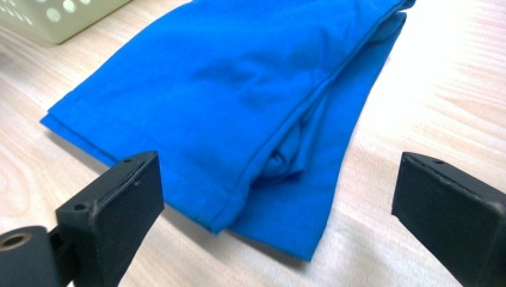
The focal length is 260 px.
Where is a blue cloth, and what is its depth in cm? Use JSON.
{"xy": [233, 89], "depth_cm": 15.1}
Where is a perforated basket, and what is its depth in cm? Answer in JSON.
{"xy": [53, 19], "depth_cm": 21.0}
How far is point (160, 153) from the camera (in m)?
0.13
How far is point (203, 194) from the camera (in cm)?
11.6
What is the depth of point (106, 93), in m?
0.16
